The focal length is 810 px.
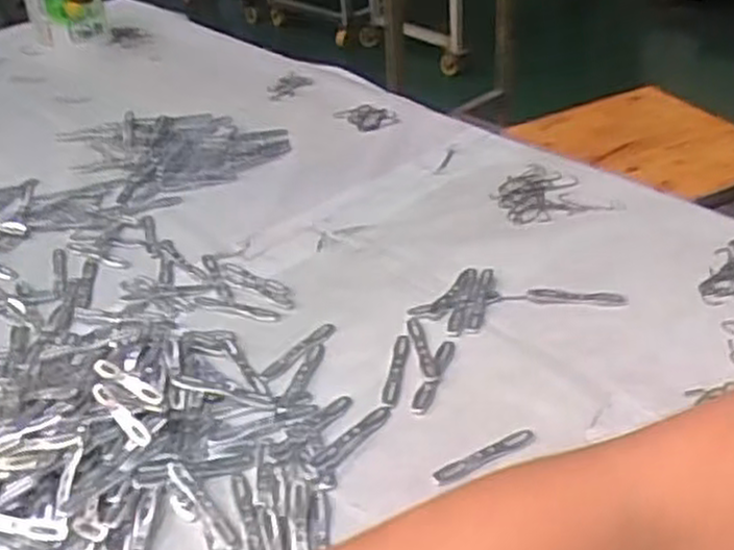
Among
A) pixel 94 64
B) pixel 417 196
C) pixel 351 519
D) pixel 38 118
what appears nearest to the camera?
pixel 351 519

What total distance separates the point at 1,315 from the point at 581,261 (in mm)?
440

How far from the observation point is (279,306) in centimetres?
60.4

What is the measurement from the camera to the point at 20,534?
44.4 centimetres

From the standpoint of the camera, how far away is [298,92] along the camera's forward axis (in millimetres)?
924

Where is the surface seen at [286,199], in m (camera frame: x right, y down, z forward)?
(-0.072, -0.068, 0.730)

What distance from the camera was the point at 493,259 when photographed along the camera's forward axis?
0.63 metres

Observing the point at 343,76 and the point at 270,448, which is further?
the point at 343,76

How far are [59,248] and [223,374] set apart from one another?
0.23 m

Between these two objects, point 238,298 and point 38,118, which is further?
point 38,118

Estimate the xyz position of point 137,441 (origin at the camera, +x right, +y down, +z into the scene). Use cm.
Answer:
(-13.5, 9.8, 48.4)

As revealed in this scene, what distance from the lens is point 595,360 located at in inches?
21.28

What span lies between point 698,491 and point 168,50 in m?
0.94

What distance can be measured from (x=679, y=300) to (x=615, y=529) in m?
0.38

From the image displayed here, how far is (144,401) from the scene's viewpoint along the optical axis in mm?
501

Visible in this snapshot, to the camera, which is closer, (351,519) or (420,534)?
(420,534)

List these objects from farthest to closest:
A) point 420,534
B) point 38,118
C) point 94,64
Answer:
point 94,64
point 38,118
point 420,534

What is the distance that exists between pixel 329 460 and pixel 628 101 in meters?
0.94

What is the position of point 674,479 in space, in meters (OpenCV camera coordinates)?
(0.091, 0.061, 0.239)

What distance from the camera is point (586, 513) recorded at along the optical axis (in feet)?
0.81

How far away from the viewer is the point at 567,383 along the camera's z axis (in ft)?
1.72

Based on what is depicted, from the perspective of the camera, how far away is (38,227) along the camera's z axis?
2.336ft

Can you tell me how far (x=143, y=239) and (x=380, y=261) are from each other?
20.8 centimetres
